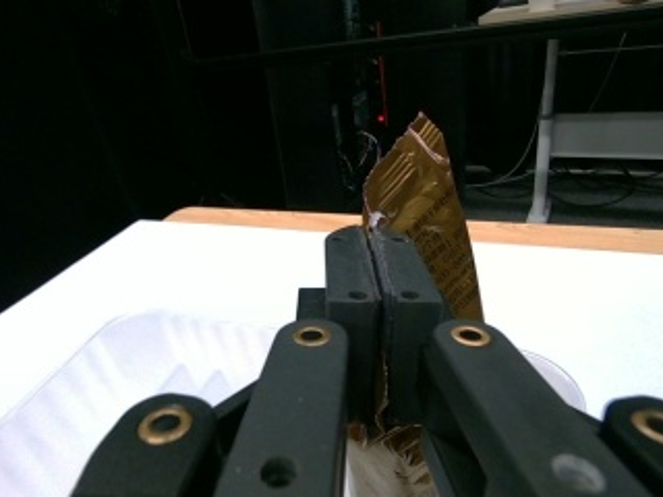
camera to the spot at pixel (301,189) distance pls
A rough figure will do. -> 1.57m
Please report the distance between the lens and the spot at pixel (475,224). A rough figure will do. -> 0.47m
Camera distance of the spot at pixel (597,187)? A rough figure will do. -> 1.79m
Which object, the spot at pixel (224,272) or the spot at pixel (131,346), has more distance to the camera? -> The spot at pixel (224,272)
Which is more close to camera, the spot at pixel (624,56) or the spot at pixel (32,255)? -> The spot at pixel (32,255)
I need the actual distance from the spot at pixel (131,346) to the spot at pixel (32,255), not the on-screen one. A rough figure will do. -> 1.06m
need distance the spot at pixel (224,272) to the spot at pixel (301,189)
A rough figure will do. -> 1.15m
